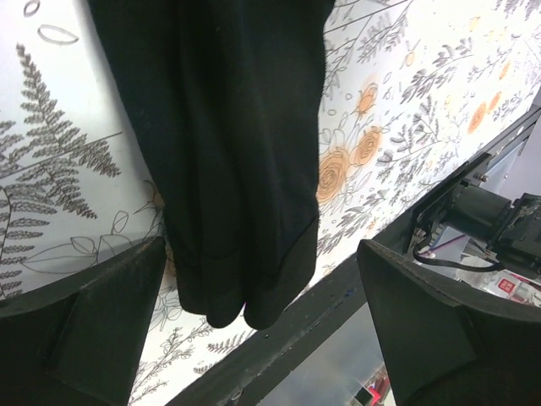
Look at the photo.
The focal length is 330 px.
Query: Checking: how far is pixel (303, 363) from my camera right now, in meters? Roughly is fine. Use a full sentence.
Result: Pixel (303, 363) sits 0.37 m from the camera.
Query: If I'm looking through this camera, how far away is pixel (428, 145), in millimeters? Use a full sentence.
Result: Looking through the camera, pixel (428, 145) is about 315 mm away.
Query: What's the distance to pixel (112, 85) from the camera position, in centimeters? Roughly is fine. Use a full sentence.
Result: Pixel (112, 85) has a depth from the camera of 11 cm.
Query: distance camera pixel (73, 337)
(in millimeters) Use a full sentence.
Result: The distance from the camera to pixel (73, 337) is 79 mm.
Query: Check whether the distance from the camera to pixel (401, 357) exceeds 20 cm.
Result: No.
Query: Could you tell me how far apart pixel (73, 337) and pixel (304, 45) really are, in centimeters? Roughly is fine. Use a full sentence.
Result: Going straight from pixel (73, 337) to pixel (304, 45) covers 13 cm.
